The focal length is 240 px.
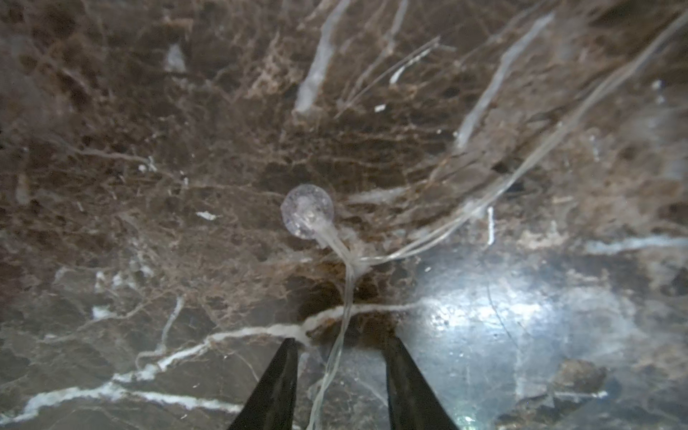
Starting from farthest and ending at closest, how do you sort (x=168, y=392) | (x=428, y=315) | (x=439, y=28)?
(x=168, y=392) > (x=428, y=315) > (x=439, y=28)

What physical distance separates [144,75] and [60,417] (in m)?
0.166

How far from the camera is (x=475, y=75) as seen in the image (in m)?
0.074

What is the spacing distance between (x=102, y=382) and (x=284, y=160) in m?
0.136

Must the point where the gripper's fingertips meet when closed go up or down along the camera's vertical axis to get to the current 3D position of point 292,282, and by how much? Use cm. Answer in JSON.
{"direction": "up", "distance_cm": 2.5}

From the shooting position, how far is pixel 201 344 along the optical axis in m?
0.105

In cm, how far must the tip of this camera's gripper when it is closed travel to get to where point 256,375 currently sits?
4.2

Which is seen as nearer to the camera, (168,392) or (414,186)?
(414,186)

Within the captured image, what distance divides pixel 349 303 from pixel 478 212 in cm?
5.6

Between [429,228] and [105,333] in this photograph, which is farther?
[105,333]

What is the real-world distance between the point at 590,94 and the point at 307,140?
87mm

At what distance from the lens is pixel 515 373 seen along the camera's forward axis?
9.4cm

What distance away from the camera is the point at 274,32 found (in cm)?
7.6

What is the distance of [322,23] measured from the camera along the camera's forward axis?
2.92 inches

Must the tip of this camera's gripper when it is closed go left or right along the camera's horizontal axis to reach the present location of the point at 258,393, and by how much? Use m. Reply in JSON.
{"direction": "left", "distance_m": 0.023}

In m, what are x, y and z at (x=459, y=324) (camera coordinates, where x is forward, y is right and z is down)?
(0.092, 0.045, 0.039)

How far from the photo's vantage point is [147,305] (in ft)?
0.337

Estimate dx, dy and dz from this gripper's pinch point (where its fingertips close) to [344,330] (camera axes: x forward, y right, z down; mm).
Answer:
(2, 1, -7)

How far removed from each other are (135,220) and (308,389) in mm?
97

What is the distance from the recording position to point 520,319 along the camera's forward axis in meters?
0.089

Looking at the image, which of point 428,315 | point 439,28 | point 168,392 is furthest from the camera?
point 168,392

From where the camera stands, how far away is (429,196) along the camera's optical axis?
83 mm

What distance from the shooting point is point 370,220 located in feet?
0.283

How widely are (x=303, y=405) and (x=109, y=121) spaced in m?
0.131

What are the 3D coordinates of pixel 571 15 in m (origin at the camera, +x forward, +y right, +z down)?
(0.068, 0.065, -0.053)

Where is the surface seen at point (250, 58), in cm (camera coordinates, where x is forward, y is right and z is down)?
(7.8, -2.9, -4.8)
